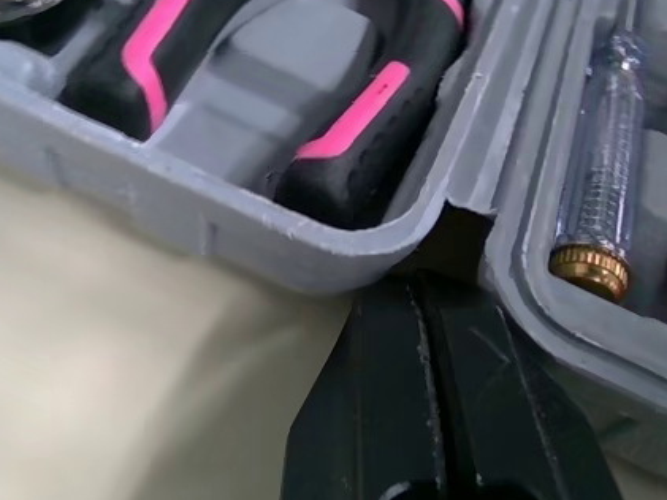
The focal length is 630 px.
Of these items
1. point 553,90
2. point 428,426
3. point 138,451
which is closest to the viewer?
point 428,426

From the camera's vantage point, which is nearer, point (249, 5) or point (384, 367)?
point (384, 367)

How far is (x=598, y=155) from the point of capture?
0.347 feet

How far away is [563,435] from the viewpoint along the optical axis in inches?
2.44

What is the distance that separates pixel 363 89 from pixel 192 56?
2.8 centimetres

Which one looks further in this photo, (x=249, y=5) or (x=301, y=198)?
(x=249, y=5)

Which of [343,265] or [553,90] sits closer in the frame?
[343,265]

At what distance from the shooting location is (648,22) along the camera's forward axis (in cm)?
13.4

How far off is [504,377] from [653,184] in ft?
0.205

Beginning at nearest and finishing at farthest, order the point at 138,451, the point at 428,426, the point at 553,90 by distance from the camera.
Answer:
the point at 428,426
the point at 138,451
the point at 553,90

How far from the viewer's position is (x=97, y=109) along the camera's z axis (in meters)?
0.088

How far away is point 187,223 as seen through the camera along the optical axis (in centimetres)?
8.4

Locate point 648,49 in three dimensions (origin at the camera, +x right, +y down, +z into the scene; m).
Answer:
(0.070, -0.044, 0.133)

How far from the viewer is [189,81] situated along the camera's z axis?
4.02 inches

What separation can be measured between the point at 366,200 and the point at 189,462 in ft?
0.142

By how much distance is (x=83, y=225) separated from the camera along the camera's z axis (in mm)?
97

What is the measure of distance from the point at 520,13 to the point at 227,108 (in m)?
0.060

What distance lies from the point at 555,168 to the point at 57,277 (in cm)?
7.6

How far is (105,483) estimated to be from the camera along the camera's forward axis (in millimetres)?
80

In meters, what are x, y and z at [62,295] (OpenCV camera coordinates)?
(-0.039, 0.007, 0.091)

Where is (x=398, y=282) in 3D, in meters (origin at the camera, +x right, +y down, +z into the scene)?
(0.009, 0.005, 0.088)

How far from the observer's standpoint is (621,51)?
12.5 centimetres

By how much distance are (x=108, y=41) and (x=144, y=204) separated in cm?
2.6
